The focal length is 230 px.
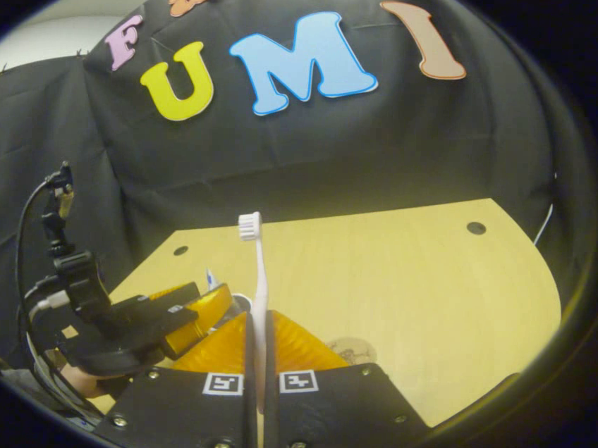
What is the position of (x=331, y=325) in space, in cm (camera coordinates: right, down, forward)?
(5.7, 18.0, 32.5)

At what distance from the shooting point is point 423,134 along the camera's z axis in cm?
45.8

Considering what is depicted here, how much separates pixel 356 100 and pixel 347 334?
0.549m

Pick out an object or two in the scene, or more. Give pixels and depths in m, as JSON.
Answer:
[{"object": "tabletop", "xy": [405, 276], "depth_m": 0.385}, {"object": "toothbrush", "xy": [262, 296], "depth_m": 0.156}, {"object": "coaster", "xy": [352, 348], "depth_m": 0.274}]

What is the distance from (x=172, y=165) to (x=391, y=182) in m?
0.755

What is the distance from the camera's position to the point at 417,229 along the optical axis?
0.503 metres

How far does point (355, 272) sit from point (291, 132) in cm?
43.5

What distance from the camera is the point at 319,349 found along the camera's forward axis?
97mm

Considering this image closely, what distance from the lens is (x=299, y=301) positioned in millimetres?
392

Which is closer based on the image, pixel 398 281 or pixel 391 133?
pixel 398 281

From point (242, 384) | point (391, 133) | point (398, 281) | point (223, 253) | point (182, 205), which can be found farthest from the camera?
point (182, 205)

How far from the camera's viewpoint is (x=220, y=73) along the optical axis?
20.14 inches

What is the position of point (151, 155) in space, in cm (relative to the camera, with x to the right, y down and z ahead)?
(-57.6, -31.7, 72.9)

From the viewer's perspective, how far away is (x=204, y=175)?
73.1 centimetres

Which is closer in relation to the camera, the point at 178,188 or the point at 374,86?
the point at 374,86

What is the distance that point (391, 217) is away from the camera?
1.915ft

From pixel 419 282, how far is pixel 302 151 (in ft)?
1.531

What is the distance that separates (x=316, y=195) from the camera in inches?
26.10
